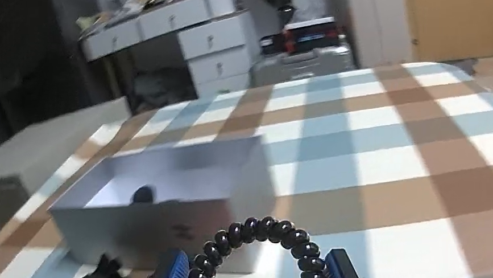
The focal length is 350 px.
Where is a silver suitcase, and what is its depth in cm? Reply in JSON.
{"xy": [328, 60], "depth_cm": 146.9}
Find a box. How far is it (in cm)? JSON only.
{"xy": [211, 185], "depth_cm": 33.2}
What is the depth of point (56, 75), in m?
1.91
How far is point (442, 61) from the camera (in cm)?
204.4
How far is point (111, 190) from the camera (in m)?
0.36
